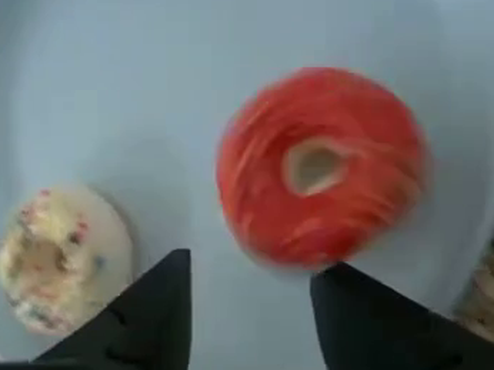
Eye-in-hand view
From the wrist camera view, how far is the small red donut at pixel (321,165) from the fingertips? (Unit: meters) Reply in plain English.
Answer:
Straight-line range from the fingertips to the small red donut at pixel (321,165): 0.030 m.
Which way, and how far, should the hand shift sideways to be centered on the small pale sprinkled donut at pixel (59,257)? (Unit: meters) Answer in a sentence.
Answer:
The arm's lateral step to align the jaws with the small pale sprinkled donut at pixel (59,257) is 0.060 m to the left.
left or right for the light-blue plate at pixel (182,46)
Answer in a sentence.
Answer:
From the hand's current position, the light-blue plate at pixel (182,46) is to the left.
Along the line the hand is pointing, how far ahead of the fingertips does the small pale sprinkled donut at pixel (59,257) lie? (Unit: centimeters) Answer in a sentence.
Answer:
The gripper's remaining advance to be level with the small pale sprinkled donut at pixel (59,257) is 3.3 cm.
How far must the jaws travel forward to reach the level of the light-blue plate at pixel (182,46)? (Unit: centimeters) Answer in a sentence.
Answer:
The forward offset of the light-blue plate at pixel (182,46) from the gripper's fingertips along the tool axis is 5.9 cm.
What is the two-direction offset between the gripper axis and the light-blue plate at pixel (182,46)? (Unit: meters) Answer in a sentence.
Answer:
It's 0.021 m to the left and 0.048 m up in the gripper's frame.
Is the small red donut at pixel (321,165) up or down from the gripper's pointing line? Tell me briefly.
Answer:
You'd move up.
